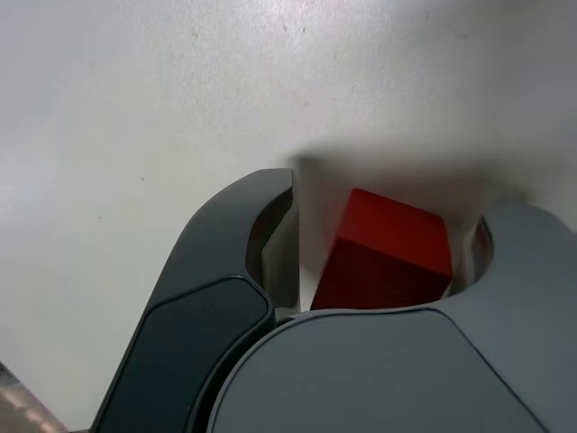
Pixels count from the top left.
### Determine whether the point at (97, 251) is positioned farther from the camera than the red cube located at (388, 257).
Yes.

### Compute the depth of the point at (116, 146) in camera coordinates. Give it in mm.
Approx. 173 millimeters.

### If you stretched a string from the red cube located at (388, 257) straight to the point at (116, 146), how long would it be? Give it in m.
Approx. 0.140 meters.

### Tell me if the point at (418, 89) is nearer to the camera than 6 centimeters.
No.

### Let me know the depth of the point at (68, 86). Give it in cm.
Approx. 16.4 centimeters.

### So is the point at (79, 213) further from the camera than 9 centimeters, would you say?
Yes.

